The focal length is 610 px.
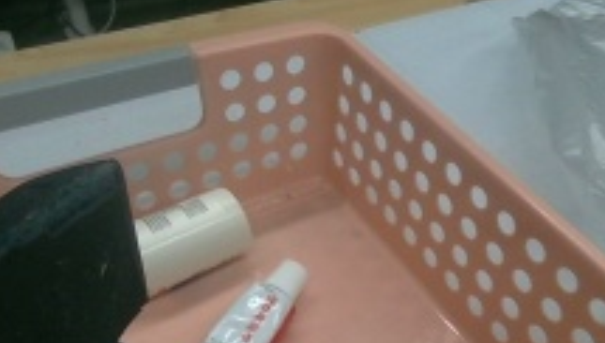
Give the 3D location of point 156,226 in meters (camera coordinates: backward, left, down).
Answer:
(-0.256, 0.057, 0.022)

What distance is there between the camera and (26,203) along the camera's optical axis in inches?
2.94

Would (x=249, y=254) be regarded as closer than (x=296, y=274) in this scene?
No

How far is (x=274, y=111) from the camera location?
28.8cm

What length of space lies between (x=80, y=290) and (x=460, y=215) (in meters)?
0.177

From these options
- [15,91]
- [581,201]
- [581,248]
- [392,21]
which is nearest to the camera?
[581,248]

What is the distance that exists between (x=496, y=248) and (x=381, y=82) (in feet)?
0.277

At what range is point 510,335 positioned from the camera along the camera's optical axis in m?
0.221

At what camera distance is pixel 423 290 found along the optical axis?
0.266 meters

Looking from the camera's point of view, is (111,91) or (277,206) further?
(277,206)

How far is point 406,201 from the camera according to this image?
0.261 metres

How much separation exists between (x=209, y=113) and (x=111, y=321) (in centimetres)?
19.9

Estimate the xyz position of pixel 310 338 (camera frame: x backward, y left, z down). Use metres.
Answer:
(-0.250, -0.004, 0.069)

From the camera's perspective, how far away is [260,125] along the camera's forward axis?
28.9 cm

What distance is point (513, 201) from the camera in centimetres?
20.2

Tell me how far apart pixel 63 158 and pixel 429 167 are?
0.463 ft

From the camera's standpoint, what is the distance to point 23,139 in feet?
0.794

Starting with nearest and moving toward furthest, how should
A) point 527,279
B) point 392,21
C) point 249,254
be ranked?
point 527,279 → point 249,254 → point 392,21

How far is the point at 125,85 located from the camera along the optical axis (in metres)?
0.250

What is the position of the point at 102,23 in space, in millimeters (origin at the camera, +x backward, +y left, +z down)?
(-1675, 488, -366)

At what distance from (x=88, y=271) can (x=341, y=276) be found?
206mm

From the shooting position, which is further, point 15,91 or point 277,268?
point 277,268

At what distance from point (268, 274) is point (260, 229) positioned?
0.028 m
